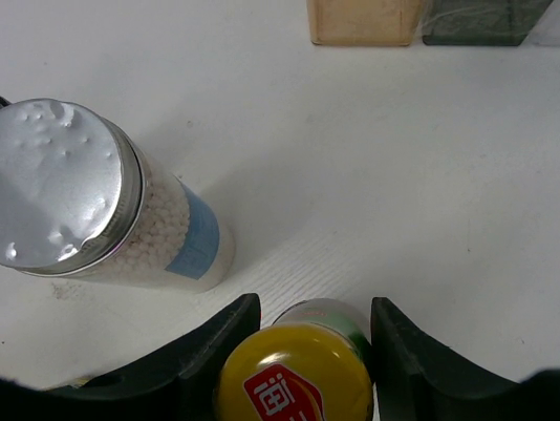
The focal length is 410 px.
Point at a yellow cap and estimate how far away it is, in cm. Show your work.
Location: (295, 391)
Endpoints: (215, 406), (372, 406)
Apparent size = 372 - 215 = 157 px
Physical size ≈ 3.3 cm
Distance from the camera = focal length · physical size / apparent size = 410 · 3.3 / 157 = 8.6 cm
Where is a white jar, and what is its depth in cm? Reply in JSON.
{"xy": [91, 212], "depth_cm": 12.7}
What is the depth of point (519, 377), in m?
0.263
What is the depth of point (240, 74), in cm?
29.1
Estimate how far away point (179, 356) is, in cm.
8.8
